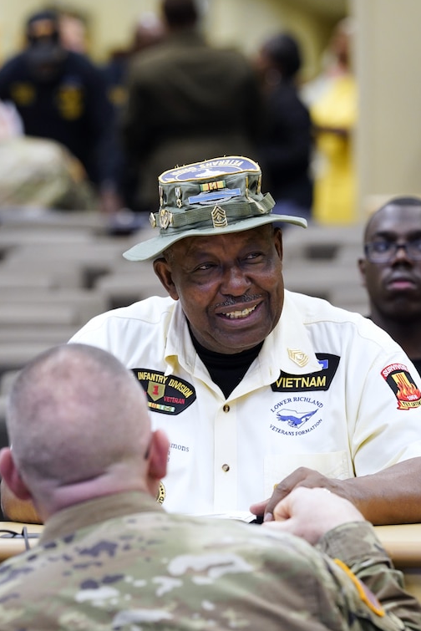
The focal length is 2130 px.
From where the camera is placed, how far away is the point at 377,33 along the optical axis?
12.8m

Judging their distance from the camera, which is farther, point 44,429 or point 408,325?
point 408,325

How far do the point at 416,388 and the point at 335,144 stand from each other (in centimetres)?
927

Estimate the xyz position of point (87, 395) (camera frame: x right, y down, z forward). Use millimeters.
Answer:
(-179, 117, 3099)

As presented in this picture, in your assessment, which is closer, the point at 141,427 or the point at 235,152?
the point at 141,427

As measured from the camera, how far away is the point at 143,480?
3.11 m

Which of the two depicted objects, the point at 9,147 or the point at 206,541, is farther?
the point at 9,147

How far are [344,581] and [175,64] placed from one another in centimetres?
815

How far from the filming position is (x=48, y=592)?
2.88 metres

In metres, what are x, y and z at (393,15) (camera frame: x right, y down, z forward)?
(1.09, -1.79, 12.69)

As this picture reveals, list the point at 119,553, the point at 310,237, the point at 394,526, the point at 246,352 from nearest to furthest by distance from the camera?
the point at 119,553
the point at 394,526
the point at 246,352
the point at 310,237

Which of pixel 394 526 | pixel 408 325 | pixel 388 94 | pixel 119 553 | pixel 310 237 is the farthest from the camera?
pixel 388 94

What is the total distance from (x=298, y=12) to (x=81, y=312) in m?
22.2

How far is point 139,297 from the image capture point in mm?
8422

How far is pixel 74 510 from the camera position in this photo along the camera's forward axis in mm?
3026

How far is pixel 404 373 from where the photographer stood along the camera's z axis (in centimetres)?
482

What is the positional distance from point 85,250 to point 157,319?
216 inches

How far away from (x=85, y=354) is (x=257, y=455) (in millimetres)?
1577

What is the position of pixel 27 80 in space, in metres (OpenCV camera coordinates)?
(-1.13, -1.45, 13.13)

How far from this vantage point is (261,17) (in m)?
27.9

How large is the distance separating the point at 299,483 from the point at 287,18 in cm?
2560

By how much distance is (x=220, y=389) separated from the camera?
4.90 m

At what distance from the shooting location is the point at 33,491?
313 cm
